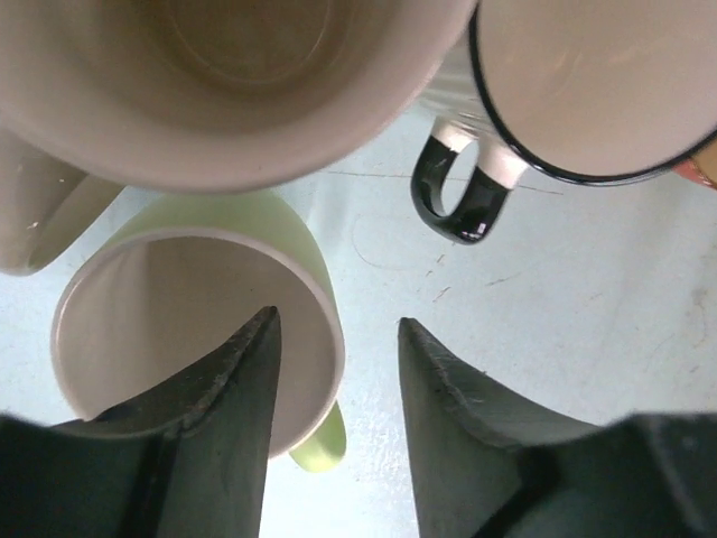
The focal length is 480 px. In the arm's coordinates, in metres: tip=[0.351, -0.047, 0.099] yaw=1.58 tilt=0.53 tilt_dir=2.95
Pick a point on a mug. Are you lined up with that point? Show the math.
Mug: pixel (120, 112)
Where the gripper would land: (337, 328)
Gap right in the picture: about -0.041 m
Gap up in the picture: about 0.066 m
Picture right, in the arm's axes = (cos(yaw), sin(yaw)) = (cos(1.58), sin(1.58)) = (-0.009, 1.000)
Picture up, in the arm's axes = (-sin(yaw), cos(yaw)) = (-1.000, -0.009)
Move = gap right * picture right + gap up * picture up = -0.041 * (-0.009, 1.000) + 0.066 * (-1.000, -0.009) = (-0.066, -0.042) m
Target = tip + move = (0.351, -0.047) + (-0.066, -0.042) = (0.285, -0.089) m
Length of the move = sqrt((-0.066)^2 + (-0.042)^2) = 0.078 m
Lined up (within 0.02 m)? 0.078 >= 0.02, so no
